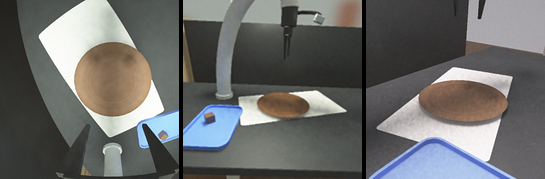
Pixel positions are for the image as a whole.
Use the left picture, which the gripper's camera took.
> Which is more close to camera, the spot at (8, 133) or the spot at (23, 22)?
spot at (23, 22)
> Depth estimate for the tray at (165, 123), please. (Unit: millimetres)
403
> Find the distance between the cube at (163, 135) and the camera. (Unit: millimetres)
392
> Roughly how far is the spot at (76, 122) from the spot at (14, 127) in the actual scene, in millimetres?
334
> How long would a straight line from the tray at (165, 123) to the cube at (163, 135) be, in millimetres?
53
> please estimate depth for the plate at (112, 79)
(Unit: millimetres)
375
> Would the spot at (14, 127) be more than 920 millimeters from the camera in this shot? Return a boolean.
false
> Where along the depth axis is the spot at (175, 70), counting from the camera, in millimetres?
328
